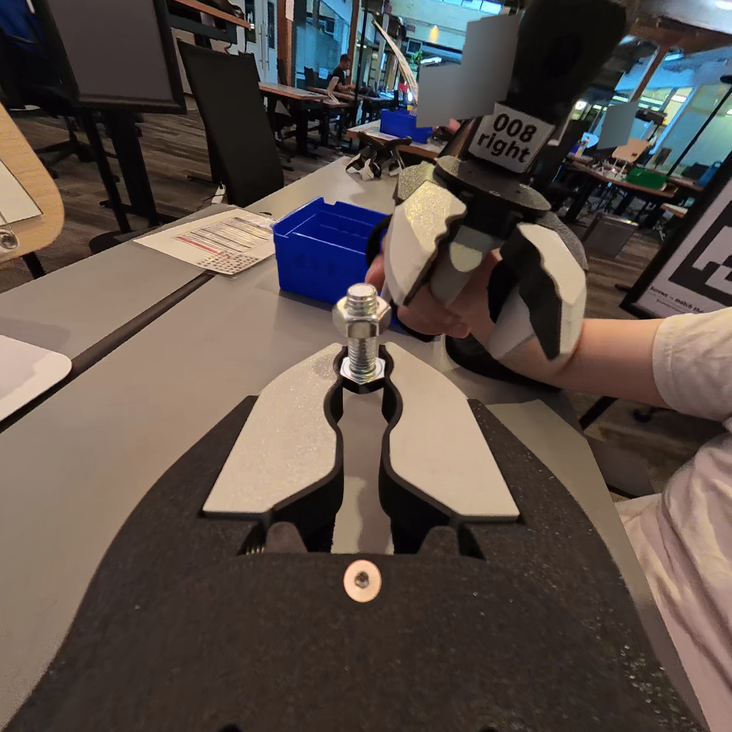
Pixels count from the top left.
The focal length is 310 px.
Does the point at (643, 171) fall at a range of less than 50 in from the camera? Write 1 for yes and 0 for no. 0
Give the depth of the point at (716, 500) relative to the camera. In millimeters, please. Roughly 282 mm.
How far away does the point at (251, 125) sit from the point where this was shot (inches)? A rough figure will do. 45 in.
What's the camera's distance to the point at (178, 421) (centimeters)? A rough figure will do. Depth: 30 cm.
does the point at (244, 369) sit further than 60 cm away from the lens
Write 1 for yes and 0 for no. 0
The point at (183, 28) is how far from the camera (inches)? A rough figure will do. Looks like 71 in.
